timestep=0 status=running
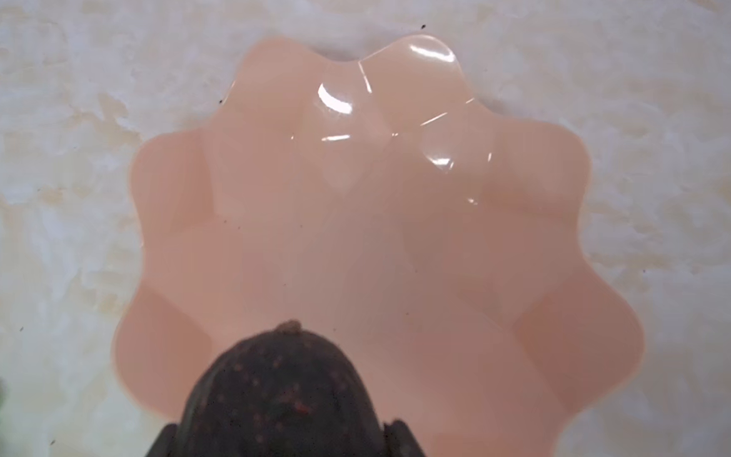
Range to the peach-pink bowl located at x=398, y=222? 27.8 cm
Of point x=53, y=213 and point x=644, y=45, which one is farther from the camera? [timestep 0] point x=644, y=45
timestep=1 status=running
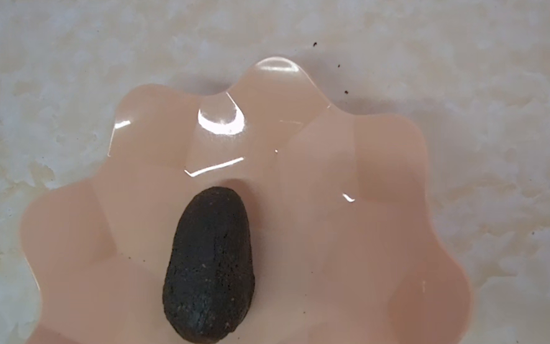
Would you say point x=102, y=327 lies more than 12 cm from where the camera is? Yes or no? yes
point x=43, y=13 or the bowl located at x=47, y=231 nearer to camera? the bowl located at x=47, y=231
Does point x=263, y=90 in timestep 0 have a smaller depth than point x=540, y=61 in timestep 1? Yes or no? yes
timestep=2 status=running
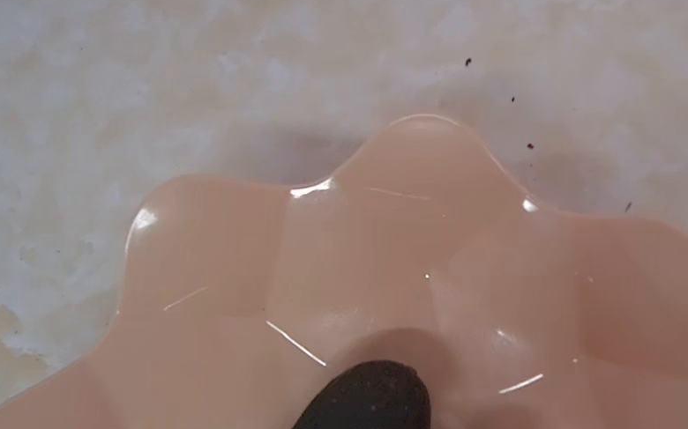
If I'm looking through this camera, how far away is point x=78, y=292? 29.6 cm
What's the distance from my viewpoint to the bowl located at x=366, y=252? 23.1 cm
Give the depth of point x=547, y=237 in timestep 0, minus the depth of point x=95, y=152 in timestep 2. -7.0 cm
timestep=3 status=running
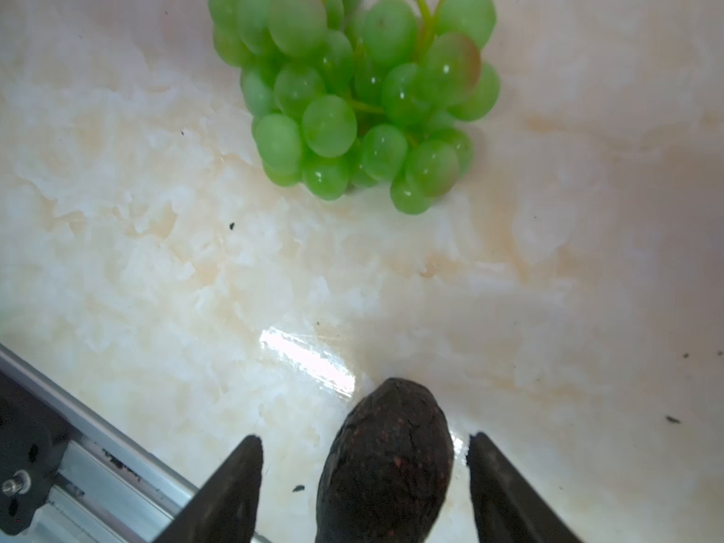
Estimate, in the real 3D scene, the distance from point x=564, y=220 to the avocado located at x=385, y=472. 12.1 cm
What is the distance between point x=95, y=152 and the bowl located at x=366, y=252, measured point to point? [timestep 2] 16.5 cm
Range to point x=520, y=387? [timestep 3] 14.0 cm
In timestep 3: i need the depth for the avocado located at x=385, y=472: 10.4 cm
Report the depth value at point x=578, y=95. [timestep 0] 34.9 cm
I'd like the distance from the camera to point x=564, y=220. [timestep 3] 13.6 cm
